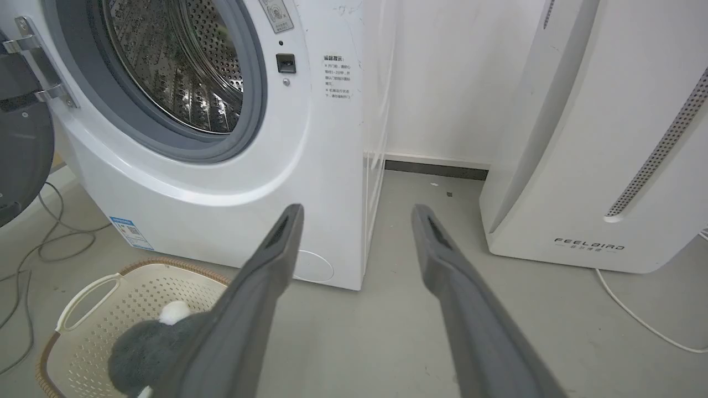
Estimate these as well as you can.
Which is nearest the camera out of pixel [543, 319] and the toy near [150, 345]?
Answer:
The toy near [150, 345]
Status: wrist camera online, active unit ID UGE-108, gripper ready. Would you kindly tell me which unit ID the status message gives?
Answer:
The status message gives the unit ID as UGE-108.
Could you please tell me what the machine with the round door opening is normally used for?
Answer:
It is normally used for washing clothes and other laundry.
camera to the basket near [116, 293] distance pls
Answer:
48.7cm
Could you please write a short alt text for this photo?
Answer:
A gripper points towards a grey floor with an open front-loading washing machine, a basket holding a fluffy grey item, and a white appliance.
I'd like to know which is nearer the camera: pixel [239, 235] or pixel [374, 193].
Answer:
Pixel [239, 235]
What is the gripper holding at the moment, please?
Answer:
Nothing; its jaws are empty.
